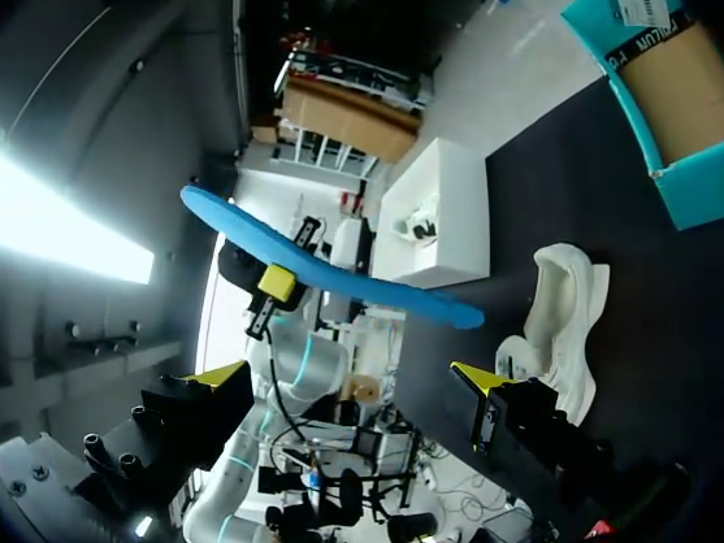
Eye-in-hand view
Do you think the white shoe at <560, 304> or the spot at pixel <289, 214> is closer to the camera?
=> the white shoe at <560, 304>
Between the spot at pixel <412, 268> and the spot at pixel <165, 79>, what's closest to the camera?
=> the spot at pixel <412, 268>
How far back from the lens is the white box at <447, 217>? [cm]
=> approximately 52cm
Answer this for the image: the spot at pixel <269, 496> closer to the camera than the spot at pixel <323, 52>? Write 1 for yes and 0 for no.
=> 0
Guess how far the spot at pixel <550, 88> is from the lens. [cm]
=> approximately 108cm
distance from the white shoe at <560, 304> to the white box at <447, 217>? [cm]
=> approximately 29cm
